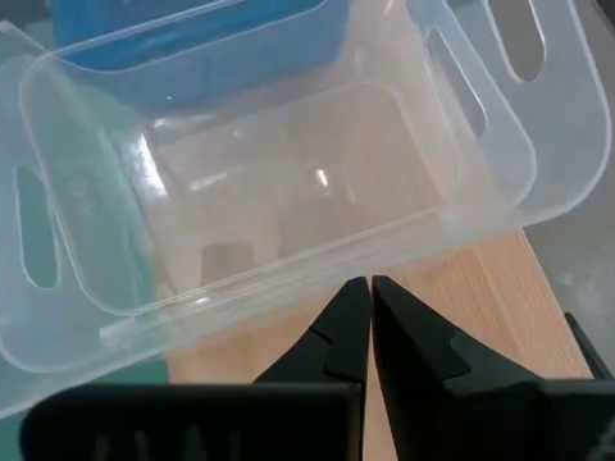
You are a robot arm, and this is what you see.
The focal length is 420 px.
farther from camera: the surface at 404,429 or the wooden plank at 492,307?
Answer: the wooden plank at 492,307
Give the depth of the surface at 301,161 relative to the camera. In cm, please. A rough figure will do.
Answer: 26 centimeters
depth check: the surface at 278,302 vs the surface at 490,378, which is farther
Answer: the surface at 278,302
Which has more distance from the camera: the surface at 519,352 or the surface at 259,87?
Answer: the surface at 259,87
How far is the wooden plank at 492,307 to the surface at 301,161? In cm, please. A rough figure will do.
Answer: 14 centimeters
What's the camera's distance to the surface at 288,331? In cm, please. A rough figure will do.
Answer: 22 centimeters
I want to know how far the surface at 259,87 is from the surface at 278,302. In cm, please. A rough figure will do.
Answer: 14 centimeters
